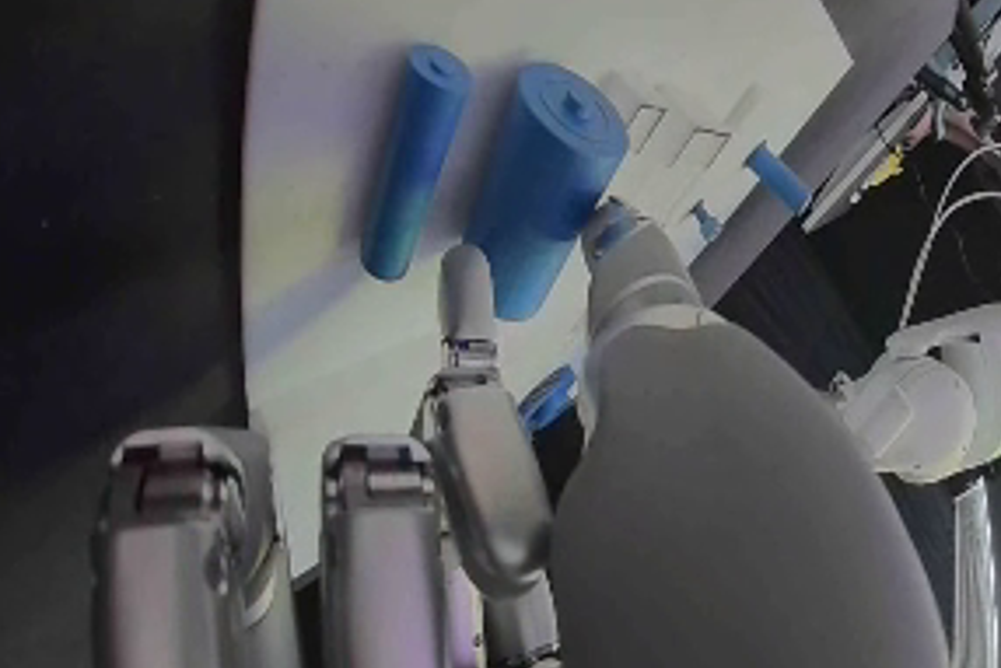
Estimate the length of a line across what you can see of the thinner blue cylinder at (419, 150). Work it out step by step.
True span ≈ 4.8 cm
Edges: (389, 282), (442, 50)
Span in the image = √((442 − 389)² + (282 − 50)²) = 238 px
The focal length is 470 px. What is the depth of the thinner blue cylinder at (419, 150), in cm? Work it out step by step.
Depth = focal length × true span ÷ span in the image = 470 × 4.8 ÷ 238 = 9.5 cm
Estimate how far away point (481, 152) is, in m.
0.126
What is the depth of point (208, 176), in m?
0.076
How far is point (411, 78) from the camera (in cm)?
8.2
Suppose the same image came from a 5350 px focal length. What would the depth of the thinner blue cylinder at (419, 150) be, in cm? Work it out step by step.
Depth = focal length × true span ÷ span in the image = 5350 × 4.8 ÷ 238 = 107.9 cm
